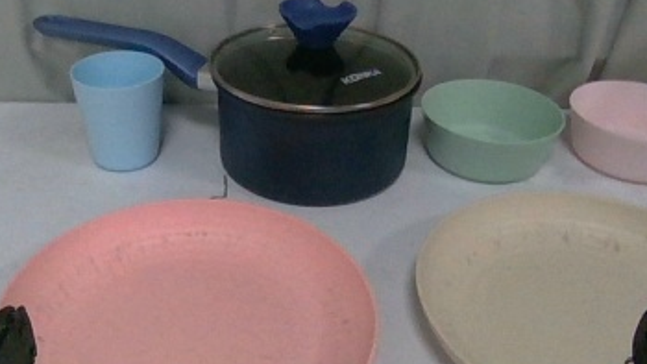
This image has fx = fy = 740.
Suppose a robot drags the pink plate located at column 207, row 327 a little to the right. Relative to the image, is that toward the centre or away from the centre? Toward the centre
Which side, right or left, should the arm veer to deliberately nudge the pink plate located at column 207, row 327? Left
